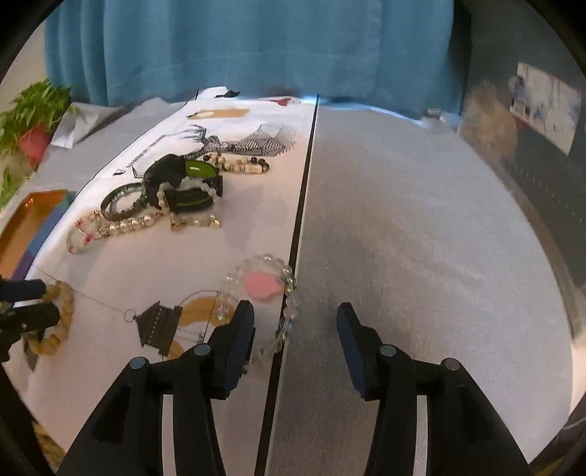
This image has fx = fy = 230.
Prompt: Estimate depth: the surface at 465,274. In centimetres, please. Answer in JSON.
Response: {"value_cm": 14.6}

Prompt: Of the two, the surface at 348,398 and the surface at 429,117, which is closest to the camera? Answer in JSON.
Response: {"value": "surface at 348,398"}

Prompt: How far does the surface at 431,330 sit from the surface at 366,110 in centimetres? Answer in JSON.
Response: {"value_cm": 45.7}

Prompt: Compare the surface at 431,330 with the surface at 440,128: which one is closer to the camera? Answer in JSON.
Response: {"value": "surface at 431,330"}

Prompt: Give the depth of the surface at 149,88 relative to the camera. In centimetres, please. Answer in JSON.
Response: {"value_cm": 42.5}

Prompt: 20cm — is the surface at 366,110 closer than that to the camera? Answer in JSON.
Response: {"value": false}

